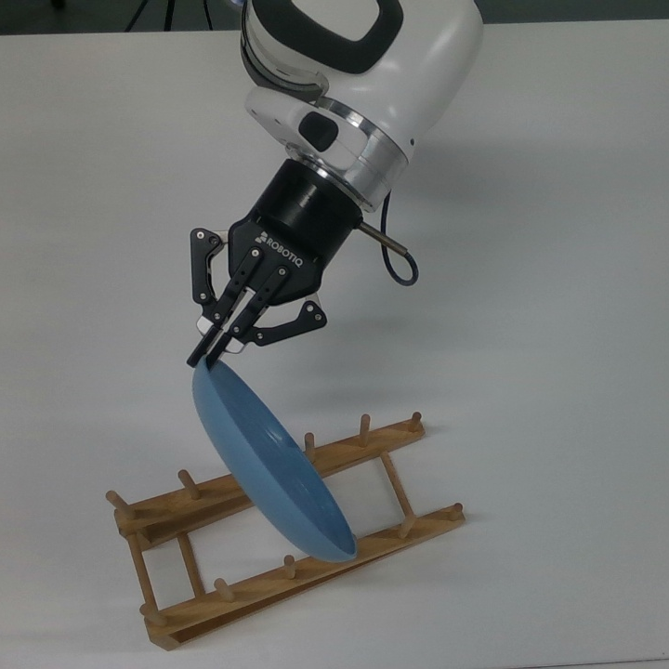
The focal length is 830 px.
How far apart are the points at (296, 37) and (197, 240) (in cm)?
16.8
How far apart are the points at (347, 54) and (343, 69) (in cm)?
1.3
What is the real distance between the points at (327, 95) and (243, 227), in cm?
12.3
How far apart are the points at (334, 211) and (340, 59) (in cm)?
11.1
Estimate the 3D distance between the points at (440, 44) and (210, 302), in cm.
26.4
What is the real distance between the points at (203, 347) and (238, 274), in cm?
6.3
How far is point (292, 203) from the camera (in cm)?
62.1
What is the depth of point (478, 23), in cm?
64.4
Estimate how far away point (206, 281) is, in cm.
63.9
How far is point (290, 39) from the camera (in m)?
0.610
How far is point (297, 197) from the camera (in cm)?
62.2
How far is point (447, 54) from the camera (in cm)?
63.0
